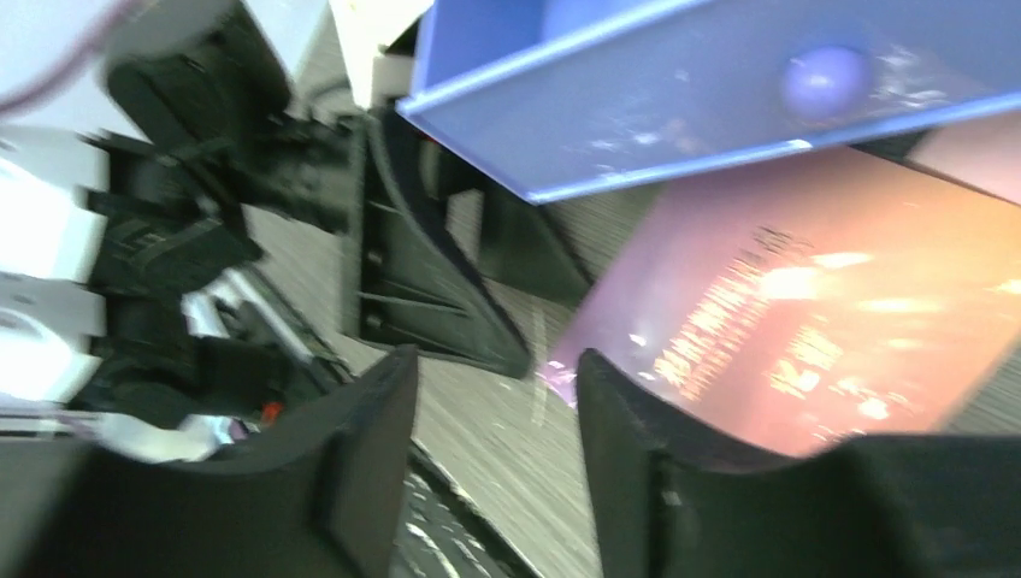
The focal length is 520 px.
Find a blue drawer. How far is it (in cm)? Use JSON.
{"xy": [590, 96], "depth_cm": 15.3}
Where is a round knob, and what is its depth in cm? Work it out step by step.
Position in the image: (827, 78)
Edge pixels: (827, 47), (827, 118)
Span in pixels = 118 - 47 = 71 px
Physical span: about 1.7 cm
Distance = focal length * physical span / span in pixels = 520 * 1.7 / 71 = 12.5 cm
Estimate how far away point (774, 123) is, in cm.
15.4
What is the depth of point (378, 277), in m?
0.225
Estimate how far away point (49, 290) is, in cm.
29.7
